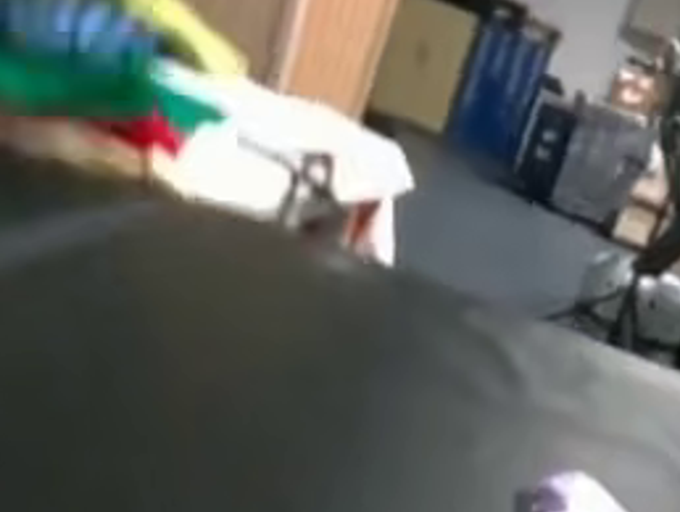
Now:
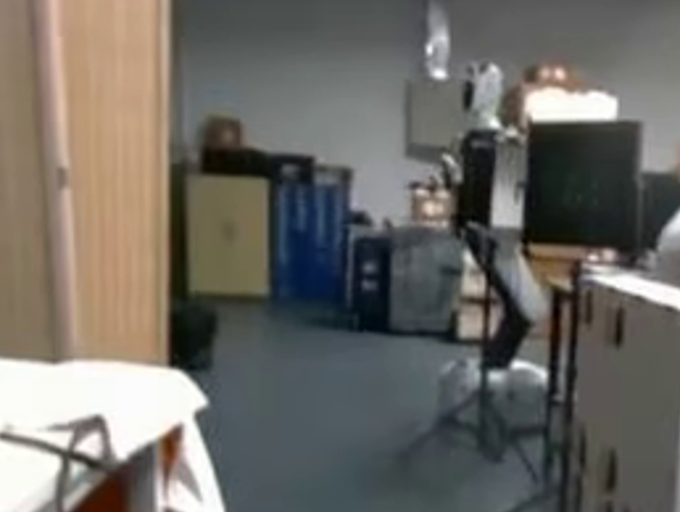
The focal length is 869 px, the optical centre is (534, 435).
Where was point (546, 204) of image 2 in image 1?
out of view
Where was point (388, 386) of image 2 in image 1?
[533, 257]
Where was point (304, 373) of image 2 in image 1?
[457, 217]
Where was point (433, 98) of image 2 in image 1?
out of view
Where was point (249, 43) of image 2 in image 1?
out of view
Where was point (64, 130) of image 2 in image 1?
out of view
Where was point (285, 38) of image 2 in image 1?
out of view
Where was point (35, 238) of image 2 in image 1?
out of view
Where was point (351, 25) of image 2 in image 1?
out of view
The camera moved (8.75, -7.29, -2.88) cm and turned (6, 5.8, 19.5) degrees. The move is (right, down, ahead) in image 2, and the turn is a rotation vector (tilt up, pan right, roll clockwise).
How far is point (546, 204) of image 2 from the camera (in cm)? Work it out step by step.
In image 1: out of view, so can't triangulate
Estimated depth ≈ 226.8 cm
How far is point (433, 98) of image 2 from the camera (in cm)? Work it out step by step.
In image 1: out of view, so can't triangulate
Estimated depth ≈ 680.2 cm
